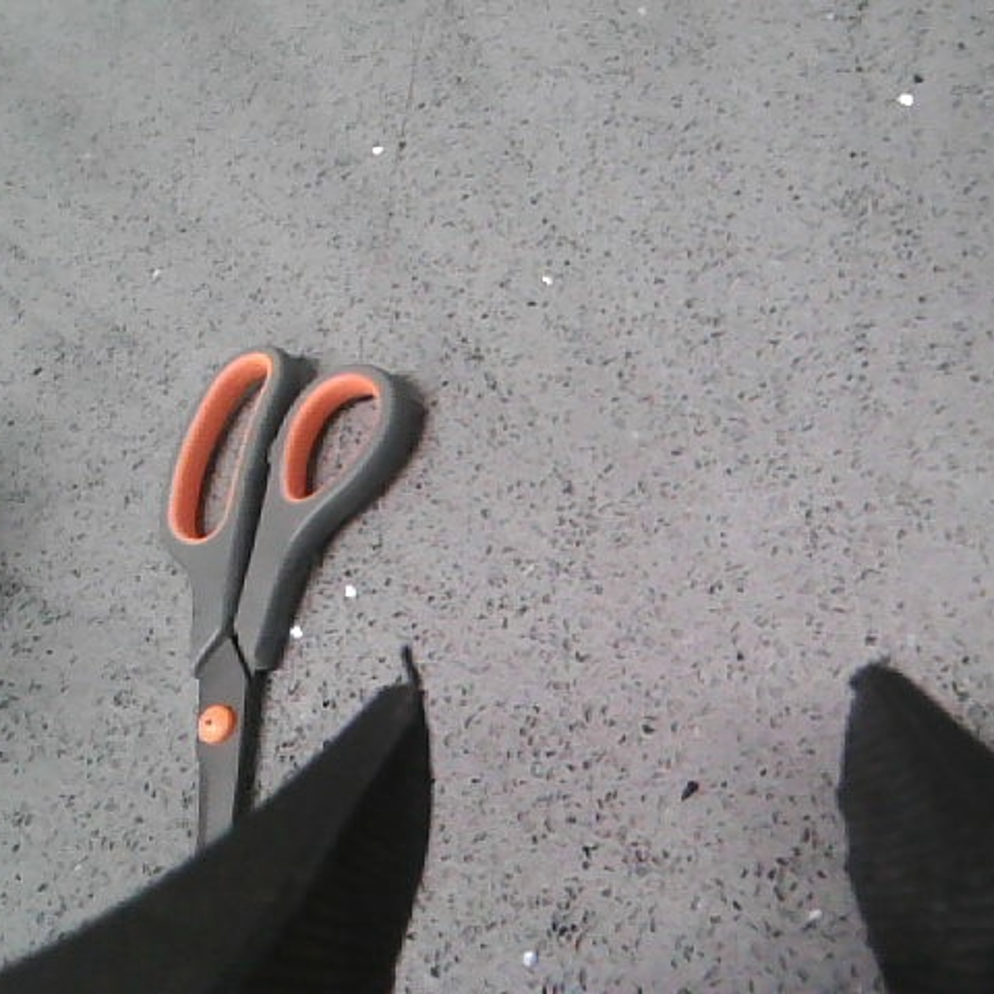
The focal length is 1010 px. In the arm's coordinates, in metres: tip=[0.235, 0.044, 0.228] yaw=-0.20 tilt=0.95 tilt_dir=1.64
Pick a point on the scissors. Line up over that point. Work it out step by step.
Scissors: at (249, 564)
Where the gripper would land: (850, 896)
Error right in the picture: about -0.157 m
Error up in the picture: about 0.099 m
Picture right, in the arm's axes = (cos(yaw), sin(yaw)) = (cos(-0.20), sin(-0.20)) = (0.980, -0.199)
Picture up, in the arm's axes = (-sin(yaw), cos(yaw)) = (0.199, 0.980)
Move = error right * picture right + error up * picture up = -0.157 * (0.980, -0.199) + 0.099 * (0.199, 0.980) = (-0.134, 0.128) m
Goal = tip + move = (0.235, 0.044) + (-0.134, 0.128) = (0.101, 0.172) m
Length of the move = sqrt((-0.134)^2 + 0.128^2) = 0.185 m
Lined up to begin with (within 0.02 m)? 0.185 >= 0.02, so no
